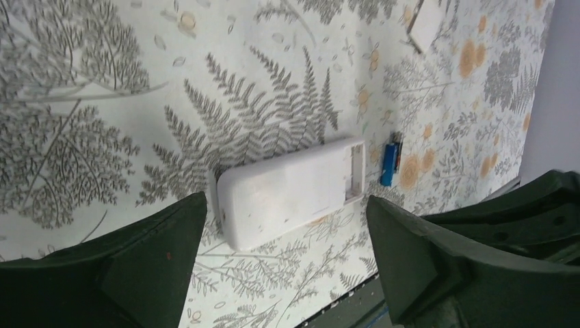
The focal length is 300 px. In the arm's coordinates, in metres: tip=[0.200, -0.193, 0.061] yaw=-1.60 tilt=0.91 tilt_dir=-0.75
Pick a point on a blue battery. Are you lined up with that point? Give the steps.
Blue battery: at (391, 148)
Going straight down, the gripper lands at: (247, 186)
Gap right in the picture ≈ 0.169 m
Gap up in the picture ≈ 0.003 m
Picture right, in the arm's axes = (cos(yaw), sin(yaw)) = (cos(-1.60), sin(-1.60)) = (-0.029, -1.000)
Picture up, in the arm's axes = (-sin(yaw), cos(yaw)) = (1.000, -0.029)
Move = gap right * picture right + gap up * picture up = 0.169 * (-0.029, -1.000) + 0.003 * (1.000, -0.029) = (-0.002, -0.169) m
Goal = tip + move = (0.200, -0.193) + (-0.002, -0.169) = (0.198, -0.362) m
Distance to move = sqrt((-0.002)^2 + (-0.169)^2) = 0.169 m
Lined up (within 0.02 m)? 0.169 >= 0.02, so no
